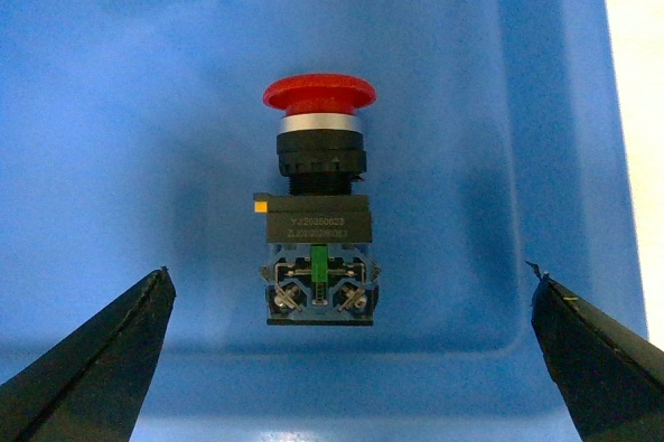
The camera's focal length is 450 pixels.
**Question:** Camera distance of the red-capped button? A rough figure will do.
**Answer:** About 13 centimeters

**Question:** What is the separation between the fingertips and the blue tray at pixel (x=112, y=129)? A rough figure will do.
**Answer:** About 12 centimeters

